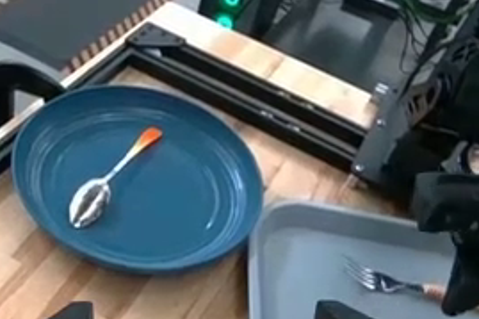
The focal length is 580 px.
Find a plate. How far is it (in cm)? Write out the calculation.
Location: (177, 221)
Edge pixels: (27, 124), (249, 235)
Size in the image = √((249 - 27)² + (235 - 124)²) = 248 px
Physical size ≈ 25.0 cm
Depth = focal length · physical size / size in the image = 580 · 25.0 / 248 = 58.5 cm
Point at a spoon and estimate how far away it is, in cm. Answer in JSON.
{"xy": [93, 195], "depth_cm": 56.7}
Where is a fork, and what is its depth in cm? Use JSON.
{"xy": [374, 278], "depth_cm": 57.8}
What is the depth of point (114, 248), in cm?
54.4
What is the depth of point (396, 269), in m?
0.592
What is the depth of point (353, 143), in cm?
70.6
